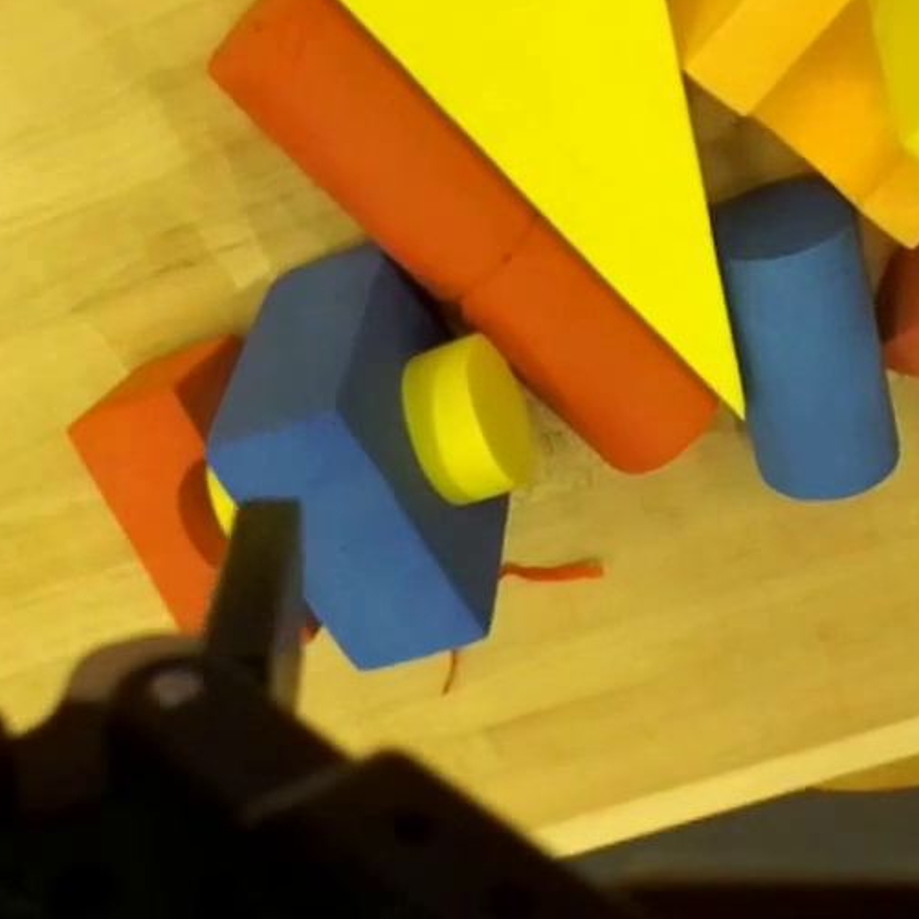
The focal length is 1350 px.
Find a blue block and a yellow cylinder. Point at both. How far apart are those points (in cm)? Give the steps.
Blue block: at (402, 551), depth ≈ 31.1 cm
Yellow cylinder: at (461, 391), depth ≈ 31.1 cm
Difference in the image plane ≈ 3.9 cm
Depth difference = 31.1 - 31.1 = 0.0 cm
Total distance = √(difference in the image plane² + depth difference²) = √(3.9² + 0.0²) = 3.9 cm
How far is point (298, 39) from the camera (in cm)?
29.8
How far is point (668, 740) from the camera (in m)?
0.466
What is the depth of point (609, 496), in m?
0.408
